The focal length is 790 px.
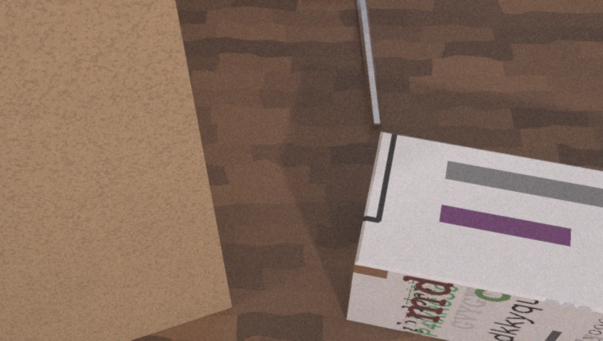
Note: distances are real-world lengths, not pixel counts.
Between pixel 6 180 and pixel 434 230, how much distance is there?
112 millimetres

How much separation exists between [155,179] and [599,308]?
0.386 feet

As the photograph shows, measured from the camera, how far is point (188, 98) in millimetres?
156

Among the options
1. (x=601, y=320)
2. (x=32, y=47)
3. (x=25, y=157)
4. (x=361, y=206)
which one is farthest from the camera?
(x=361, y=206)

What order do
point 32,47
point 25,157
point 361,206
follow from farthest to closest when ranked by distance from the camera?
point 361,206
point 25,157
point 32,47

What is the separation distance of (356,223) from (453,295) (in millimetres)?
57

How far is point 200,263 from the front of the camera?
0.21 metres

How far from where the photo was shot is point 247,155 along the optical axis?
10.94 inches

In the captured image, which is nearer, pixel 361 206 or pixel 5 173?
pixel 5 173

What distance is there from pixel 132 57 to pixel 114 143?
25 mm

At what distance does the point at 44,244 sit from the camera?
0.18 metres

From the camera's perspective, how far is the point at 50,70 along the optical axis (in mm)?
136

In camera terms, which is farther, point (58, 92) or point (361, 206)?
point (361, 206)

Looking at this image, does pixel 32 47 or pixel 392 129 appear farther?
pixel 392 129

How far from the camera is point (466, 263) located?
210mm

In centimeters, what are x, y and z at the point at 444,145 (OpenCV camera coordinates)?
(4.1, -0.7, 23.0)

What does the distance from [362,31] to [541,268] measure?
0.13 m

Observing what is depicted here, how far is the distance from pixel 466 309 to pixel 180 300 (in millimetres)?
82

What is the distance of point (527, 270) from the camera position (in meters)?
0.21

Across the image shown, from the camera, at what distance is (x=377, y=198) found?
0.724ft

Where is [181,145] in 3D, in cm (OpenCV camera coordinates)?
(-2.5, -0.5, 16.8)

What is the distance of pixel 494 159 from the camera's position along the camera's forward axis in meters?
0.23

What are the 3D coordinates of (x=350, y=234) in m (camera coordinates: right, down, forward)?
(0.016, 0.021, 0.261)
